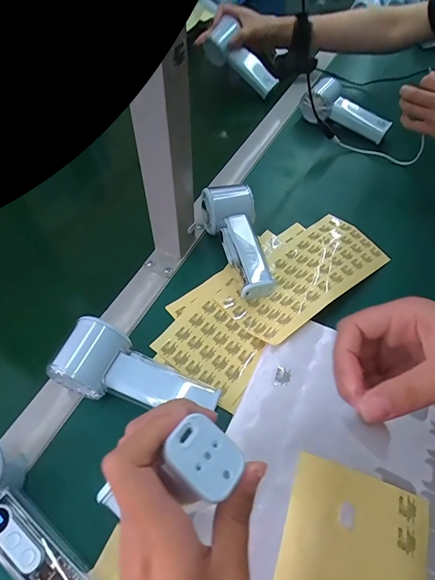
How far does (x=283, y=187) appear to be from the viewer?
51.0 cm

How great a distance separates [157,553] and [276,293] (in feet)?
0.97

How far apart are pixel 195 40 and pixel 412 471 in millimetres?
721

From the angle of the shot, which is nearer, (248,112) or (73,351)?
(73,351)

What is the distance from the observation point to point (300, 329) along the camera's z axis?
1.182 feet

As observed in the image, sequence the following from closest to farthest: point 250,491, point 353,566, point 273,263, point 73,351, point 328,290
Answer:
point 250,491
point 353,566
point 73,351
point 328,290
point 273,263

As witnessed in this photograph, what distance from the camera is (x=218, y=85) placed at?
0.68 metres

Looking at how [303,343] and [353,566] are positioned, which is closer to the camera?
[353,566]

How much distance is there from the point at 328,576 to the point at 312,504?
0.141 feet

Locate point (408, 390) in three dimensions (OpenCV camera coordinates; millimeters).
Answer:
(104, 54, 189)

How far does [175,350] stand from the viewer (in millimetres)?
368

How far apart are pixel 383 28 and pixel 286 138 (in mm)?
401

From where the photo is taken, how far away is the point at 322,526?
0.26 metres

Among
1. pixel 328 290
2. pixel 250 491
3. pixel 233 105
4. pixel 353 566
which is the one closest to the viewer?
pixel 250 491

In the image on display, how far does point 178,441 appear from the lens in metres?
0.17

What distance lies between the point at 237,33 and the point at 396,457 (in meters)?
0.68

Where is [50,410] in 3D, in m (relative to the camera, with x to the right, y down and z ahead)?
(-0.164, 0.118, 0.343)

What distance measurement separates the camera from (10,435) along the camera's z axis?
0.32 m

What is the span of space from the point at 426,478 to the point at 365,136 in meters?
0.51

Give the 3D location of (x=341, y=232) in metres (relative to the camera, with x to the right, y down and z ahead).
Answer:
(0.166, -0.076, 0.467)

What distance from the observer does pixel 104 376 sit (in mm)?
314

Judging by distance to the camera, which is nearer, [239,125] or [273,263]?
[273,263]

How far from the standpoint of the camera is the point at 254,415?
317 mm
